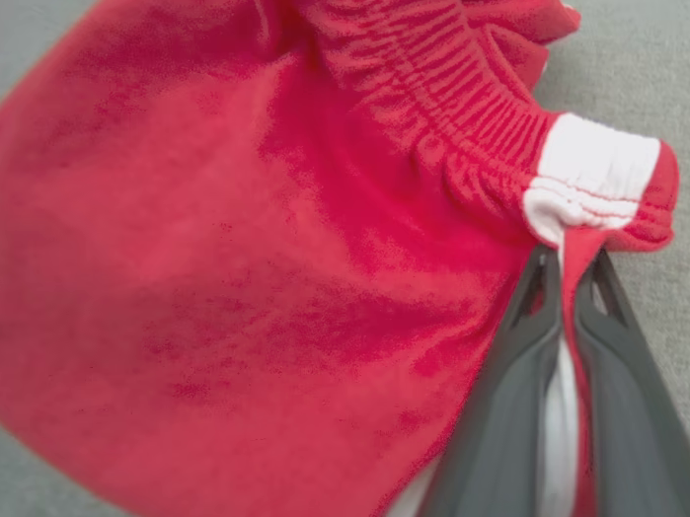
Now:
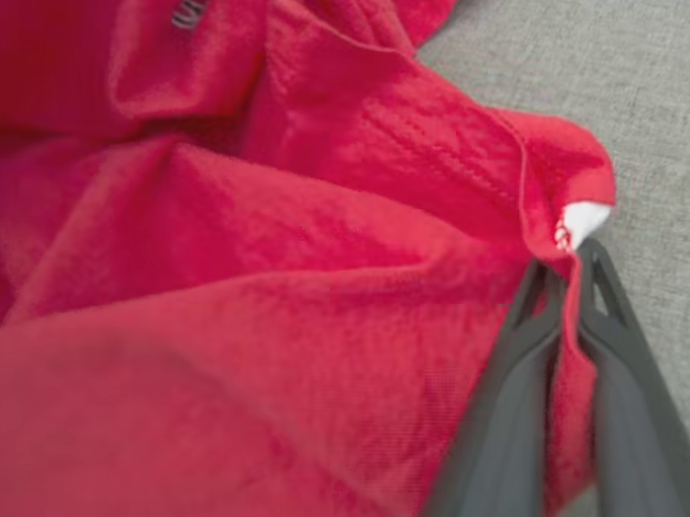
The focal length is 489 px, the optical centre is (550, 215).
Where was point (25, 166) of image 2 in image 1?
out of view
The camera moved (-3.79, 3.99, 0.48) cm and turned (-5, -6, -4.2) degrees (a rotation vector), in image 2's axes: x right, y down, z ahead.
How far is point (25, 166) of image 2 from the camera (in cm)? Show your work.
Same point in image 1: out of view, so can't triangulate
Depth ≈ 11.9 cm
